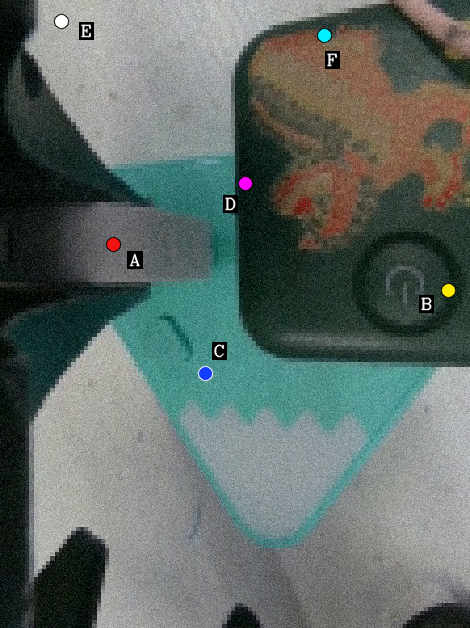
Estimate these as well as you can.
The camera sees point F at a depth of 8 cm.
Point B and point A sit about 6 cm from each other.
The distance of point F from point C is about 10 cm.
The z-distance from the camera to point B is 8 cm.
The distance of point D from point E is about 15 cm.
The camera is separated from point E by 19 cm.
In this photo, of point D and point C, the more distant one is point C.
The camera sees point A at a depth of 10 cm.
